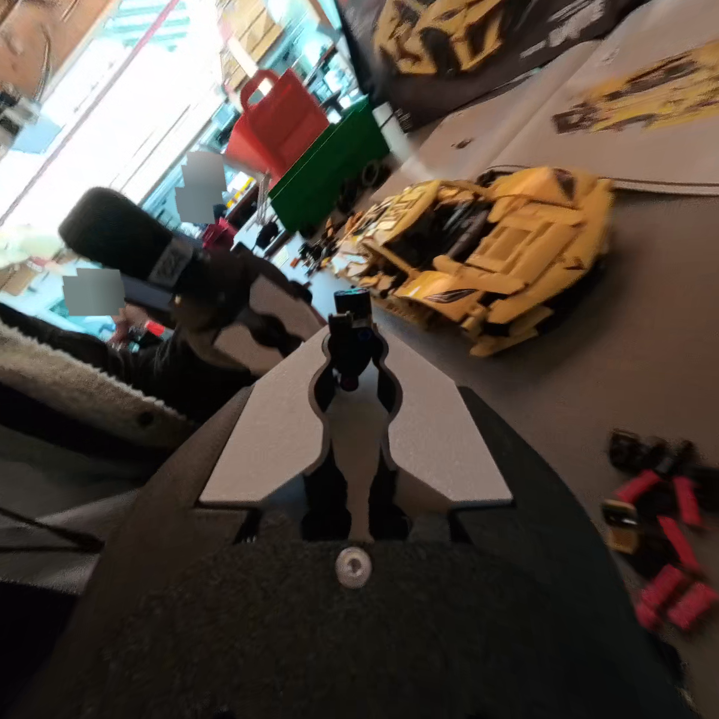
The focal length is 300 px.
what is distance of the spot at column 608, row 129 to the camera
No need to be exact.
226 millimeters.
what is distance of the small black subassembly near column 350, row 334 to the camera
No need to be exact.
120 millimeters.
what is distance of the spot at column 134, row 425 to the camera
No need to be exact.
341 millimeters.
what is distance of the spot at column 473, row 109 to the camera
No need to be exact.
448 millimeters.
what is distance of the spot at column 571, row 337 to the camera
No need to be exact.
170 millimeters.
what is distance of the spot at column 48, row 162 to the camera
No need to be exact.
4080 millimeters.
